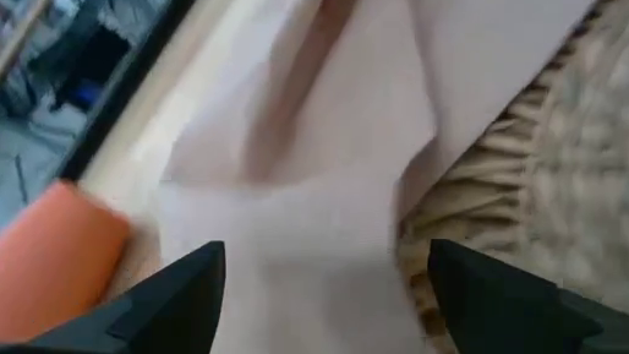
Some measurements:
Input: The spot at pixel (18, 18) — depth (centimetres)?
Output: Depth: 190.8 cm.
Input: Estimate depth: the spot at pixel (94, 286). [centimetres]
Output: Its depth is about 23.4 cm.
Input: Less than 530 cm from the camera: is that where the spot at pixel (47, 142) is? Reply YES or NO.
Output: YES.
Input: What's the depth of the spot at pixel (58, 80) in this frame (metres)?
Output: Depth: 2.158 m.
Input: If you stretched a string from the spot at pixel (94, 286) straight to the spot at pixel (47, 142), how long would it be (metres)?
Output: Close to 2.859 m.
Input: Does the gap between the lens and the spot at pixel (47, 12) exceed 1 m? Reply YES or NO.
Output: YES.
